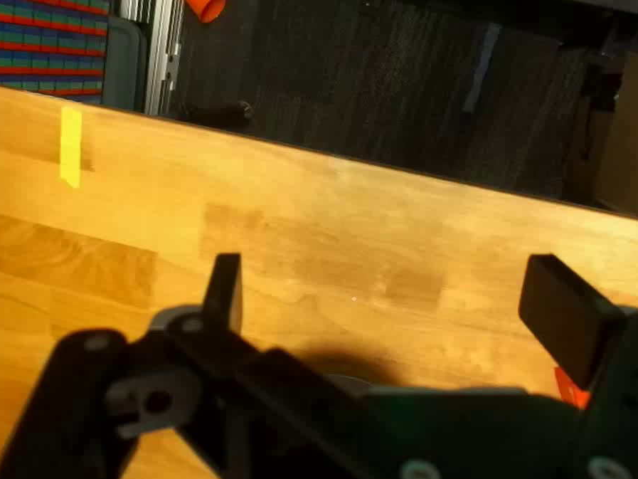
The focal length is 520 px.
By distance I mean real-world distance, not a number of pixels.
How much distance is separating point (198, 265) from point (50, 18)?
2.271 feet

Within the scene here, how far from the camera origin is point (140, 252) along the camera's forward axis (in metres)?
0.595

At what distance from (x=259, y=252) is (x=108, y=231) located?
0.182m

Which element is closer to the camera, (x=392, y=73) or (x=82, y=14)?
(x=82, y=14)

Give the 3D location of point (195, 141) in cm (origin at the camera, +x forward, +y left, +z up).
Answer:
(55.1, 13.2, 10.4)

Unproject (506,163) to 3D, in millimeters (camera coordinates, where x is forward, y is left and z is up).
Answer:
(1520, -532, 218)

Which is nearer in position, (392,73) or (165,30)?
(165,30)

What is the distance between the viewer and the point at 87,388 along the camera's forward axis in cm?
9.1

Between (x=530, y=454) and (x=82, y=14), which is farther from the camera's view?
(x=82, y=14)

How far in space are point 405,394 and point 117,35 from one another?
49.89 inches

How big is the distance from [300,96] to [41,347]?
1.108 meters

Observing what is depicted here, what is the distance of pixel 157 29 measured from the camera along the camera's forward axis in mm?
1223

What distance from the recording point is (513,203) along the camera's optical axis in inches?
20.41

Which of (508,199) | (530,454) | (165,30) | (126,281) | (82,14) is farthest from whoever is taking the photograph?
(165,30)

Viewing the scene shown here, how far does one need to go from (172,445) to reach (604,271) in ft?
1.788

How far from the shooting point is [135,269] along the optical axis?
60.2 centimetres

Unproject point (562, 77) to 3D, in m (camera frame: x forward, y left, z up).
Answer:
(1.444, -0.656, 0.436)

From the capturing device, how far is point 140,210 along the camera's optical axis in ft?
1.907

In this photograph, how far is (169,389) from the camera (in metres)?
0.112

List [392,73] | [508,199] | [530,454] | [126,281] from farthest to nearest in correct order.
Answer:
[392,73] > [126,281] > [508,199] > [530,454]

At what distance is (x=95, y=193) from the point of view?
585 millimetres

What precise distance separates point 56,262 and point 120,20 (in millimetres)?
758

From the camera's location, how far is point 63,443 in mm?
79
